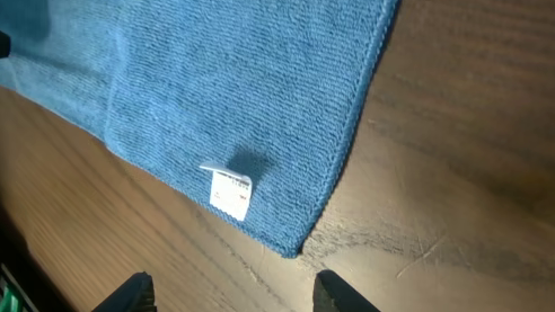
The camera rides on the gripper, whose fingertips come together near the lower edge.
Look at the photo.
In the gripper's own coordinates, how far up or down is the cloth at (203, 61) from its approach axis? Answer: Up by 0.043 m
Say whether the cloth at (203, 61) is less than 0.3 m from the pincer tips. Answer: Yep
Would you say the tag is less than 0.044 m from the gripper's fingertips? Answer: Nope
